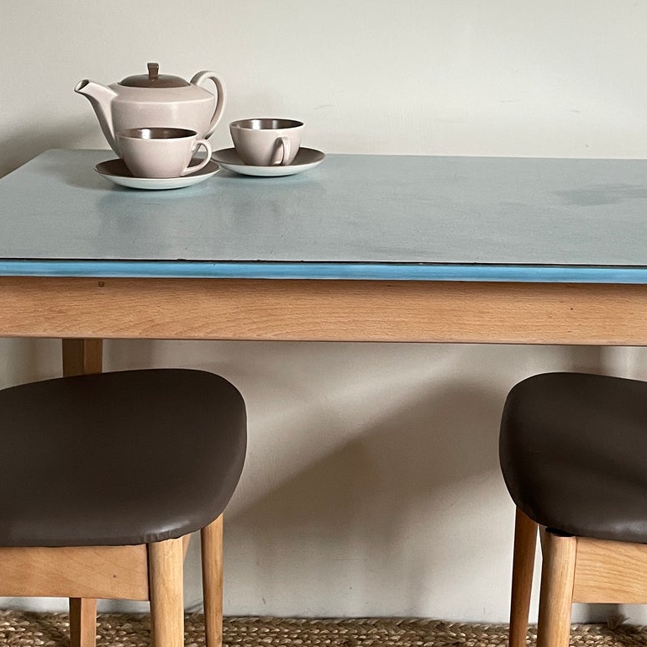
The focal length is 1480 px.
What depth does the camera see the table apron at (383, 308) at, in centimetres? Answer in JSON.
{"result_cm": 156.8}
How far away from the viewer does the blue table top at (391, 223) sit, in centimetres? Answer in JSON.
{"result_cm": 167.7}
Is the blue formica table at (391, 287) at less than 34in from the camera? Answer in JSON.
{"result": false}
